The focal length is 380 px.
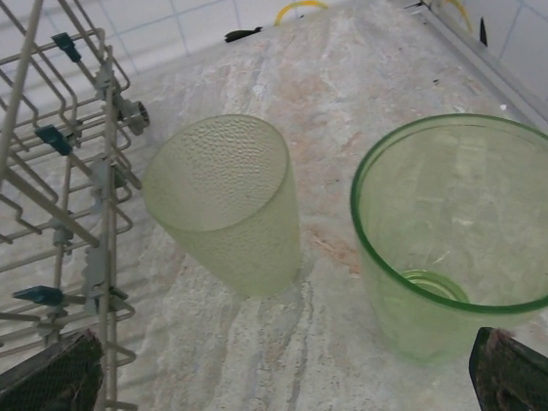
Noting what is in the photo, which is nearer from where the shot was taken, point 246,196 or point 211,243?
point 211,243

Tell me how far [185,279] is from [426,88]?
10.97 inches

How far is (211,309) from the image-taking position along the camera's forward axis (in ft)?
0.911

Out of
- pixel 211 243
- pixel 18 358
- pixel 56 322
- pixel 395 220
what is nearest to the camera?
pixel 211 243

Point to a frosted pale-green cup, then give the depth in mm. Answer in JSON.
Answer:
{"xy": [225, 201], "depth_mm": 270}

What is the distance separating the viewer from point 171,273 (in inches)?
11.86

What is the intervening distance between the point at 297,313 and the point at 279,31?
0.346 meters

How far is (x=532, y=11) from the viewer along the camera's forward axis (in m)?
0.361

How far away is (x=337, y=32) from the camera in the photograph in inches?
17.11

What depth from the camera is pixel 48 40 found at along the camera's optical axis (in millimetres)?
444

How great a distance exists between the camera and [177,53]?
0.495 m

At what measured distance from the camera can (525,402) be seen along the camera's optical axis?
0.073 meters

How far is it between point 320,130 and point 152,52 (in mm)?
268

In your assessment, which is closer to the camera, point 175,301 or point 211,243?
point 211,243

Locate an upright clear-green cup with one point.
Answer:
(468, 229)

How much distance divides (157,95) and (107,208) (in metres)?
0.230

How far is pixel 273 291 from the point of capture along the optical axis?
0.873ft

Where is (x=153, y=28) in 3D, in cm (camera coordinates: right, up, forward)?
(-14.6, 21.5, 46.5)

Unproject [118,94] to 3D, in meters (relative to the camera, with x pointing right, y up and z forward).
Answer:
(-0.131, 0.094, 0.324)
